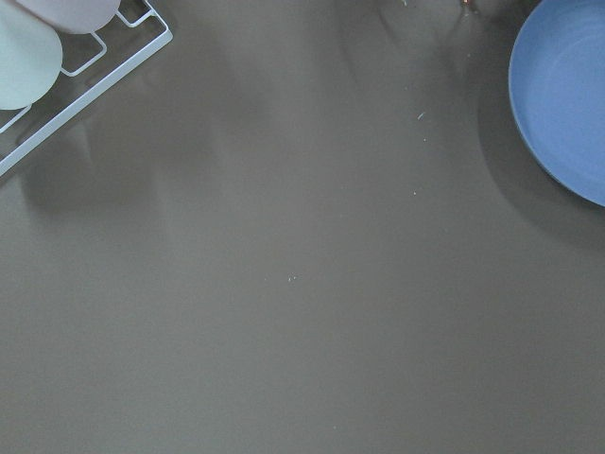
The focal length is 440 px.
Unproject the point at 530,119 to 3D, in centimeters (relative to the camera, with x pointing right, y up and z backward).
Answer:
(20.9, 10.1, -40.3)

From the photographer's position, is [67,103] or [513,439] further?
[67,103]

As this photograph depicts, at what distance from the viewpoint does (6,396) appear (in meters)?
0.382

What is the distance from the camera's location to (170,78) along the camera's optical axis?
418 mm

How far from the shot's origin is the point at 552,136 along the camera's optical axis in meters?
0.402

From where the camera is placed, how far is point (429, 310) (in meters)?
0.386

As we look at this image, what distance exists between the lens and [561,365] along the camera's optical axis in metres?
0.377

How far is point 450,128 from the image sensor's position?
408mm

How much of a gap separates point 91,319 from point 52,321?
0.115 feet

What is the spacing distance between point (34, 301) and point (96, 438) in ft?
0.435

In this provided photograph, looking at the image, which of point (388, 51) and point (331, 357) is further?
point (388, 51)

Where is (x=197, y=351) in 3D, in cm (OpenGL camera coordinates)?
(-9.3, -10.6, -38.5)

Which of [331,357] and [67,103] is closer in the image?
[331,357]

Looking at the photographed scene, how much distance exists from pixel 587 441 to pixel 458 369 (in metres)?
0.122

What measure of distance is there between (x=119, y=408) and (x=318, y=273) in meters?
0.207

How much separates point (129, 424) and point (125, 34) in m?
0.359

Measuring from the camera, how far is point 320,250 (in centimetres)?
39.5

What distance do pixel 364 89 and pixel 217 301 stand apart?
0.238 metres

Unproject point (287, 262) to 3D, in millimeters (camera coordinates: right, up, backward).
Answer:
(-14, -29, -394)

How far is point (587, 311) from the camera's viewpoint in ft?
1.256

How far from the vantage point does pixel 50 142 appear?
412 mm
